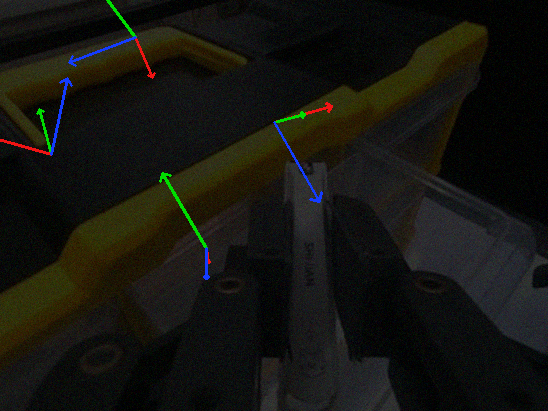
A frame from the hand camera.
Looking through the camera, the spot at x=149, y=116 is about 15cm away.
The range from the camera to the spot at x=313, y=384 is 8cm.
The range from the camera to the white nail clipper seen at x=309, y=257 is 9cm.
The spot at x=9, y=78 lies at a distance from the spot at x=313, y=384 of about 20cm.
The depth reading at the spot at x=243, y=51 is 20cm.
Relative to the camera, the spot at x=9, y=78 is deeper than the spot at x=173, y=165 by 6cm.
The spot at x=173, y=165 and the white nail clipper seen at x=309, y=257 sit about 6cm from each other.
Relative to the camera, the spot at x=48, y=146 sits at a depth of 13cm.
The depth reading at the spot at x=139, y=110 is 15cm.
